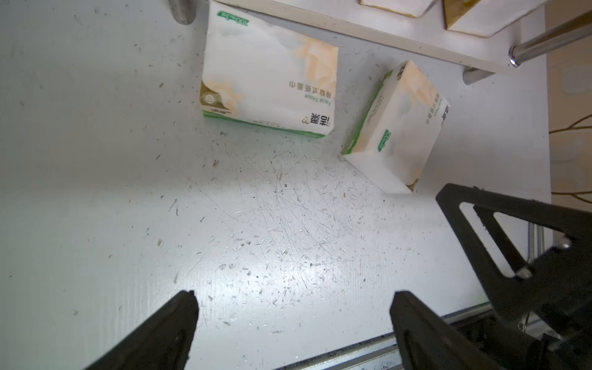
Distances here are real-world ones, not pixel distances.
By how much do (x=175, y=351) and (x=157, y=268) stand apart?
0.156 meters

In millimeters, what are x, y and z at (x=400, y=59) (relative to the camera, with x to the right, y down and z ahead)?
(165, -182, 321)

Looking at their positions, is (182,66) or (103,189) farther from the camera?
(182,66)

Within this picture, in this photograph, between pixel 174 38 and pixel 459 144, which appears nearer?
pixel 174 38

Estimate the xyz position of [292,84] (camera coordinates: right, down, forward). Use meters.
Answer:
(-0.003, -0.091, 0.201)

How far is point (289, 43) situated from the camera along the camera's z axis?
200 mm

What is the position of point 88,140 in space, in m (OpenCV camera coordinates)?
(-0.193, -0.039, 0.193)

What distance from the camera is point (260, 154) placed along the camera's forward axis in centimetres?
24.6

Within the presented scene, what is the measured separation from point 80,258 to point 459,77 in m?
0.571

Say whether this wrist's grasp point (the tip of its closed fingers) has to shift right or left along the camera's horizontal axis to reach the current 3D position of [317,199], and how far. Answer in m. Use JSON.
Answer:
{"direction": "right", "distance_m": 0.030}

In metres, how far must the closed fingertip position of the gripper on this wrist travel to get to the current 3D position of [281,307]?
0.180

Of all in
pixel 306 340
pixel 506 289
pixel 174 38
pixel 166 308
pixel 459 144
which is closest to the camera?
pixel 166 308

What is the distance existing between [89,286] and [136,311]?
4.6cm

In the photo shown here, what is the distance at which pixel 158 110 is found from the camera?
0.212 metres

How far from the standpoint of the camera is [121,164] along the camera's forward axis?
201mm

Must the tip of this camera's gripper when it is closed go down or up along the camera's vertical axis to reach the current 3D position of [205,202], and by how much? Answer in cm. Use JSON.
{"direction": "up", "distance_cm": 3.2}

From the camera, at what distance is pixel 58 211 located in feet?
0.606

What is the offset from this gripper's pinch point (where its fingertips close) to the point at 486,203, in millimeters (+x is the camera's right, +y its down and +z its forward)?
(120, -39, 35)

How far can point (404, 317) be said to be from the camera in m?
0.087

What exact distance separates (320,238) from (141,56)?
0.894ft

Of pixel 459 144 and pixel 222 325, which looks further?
pixel 459 144

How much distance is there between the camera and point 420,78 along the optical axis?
0.851ft

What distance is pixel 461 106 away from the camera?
1.198ft

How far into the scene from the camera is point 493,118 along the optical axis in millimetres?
395

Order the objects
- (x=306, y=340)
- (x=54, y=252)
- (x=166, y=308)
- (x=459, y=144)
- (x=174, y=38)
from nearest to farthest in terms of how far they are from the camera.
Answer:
(x=166, y=308) → (x=54, y=252) → (x=174, y=38) → (x=306, y=340) → (x=459, y=144)

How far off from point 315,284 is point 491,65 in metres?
0.386

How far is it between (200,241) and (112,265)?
0.259ft
